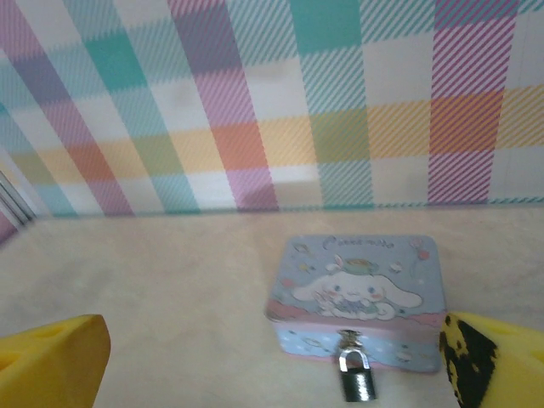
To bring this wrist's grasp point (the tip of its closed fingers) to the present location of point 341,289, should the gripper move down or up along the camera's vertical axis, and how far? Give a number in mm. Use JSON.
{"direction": "down", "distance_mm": 54}

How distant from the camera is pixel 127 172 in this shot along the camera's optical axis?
69.4 centimetres

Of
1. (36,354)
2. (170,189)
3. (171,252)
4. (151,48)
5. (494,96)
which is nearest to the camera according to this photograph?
(36,354)

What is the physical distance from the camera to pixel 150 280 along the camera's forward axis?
1.786ft

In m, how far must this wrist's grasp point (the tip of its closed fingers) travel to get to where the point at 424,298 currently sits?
0.275

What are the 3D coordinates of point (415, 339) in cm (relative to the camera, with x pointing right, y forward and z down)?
(13.4, 30.2, 12.3)

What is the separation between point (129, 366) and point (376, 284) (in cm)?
32.2

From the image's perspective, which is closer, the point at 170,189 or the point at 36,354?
the point at 36,354

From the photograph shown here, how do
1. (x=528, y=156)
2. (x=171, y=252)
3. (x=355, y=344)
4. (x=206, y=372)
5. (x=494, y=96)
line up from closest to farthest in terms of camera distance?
1. (x=355, y=344)
2. (x=206, y=372)
3. (x=494, y=96)
4. (x=528, y=156)
5. (x=171, y=252)

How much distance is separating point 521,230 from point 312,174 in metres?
0.311

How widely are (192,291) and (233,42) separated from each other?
0.375 m

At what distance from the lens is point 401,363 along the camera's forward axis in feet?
1.088

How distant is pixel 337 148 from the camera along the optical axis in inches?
21.30

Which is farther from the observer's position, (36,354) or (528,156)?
(528,156)

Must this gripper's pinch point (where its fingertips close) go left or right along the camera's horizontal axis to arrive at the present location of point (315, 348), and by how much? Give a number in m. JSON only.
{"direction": "right", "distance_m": 0.049}

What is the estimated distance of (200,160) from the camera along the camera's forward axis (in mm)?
627

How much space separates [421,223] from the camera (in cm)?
50.7

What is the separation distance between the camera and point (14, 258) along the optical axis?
70.2 cm

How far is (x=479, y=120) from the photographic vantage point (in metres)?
0.462

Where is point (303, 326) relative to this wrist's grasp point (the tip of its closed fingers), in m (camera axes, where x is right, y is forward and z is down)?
(0.033, 0.241, 0.087)

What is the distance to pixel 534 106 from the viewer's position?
17.14 inches

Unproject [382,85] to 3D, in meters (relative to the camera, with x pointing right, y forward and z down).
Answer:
(0.162, 0.468, -0.169)

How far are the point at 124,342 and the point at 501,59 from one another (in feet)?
2.020

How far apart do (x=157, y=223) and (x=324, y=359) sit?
44.7cm

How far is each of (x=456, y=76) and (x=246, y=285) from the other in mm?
405

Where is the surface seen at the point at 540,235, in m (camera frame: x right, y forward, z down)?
(0.359, 0.436, 0.041)
